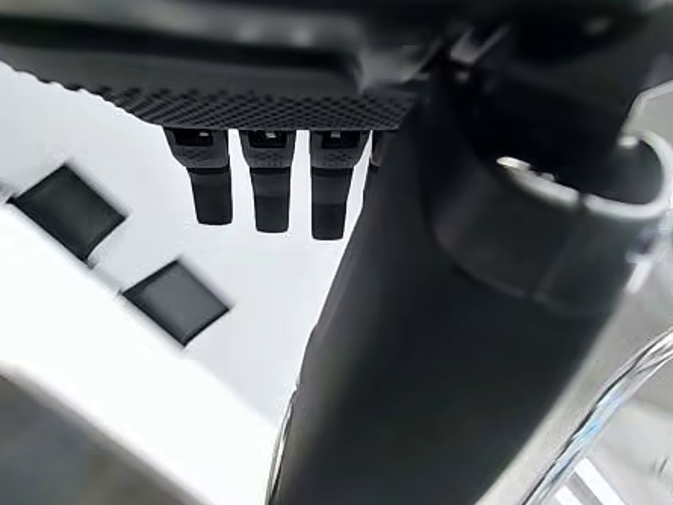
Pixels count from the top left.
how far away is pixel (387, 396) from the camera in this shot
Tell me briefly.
The distance from the camera to pixel (387, 396) is 64 millimetres.

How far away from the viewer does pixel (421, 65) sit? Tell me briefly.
The camera is separated from pixel (421, 65) by 52 millimetres.

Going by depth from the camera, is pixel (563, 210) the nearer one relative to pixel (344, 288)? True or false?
true

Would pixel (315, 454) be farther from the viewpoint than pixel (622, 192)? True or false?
true

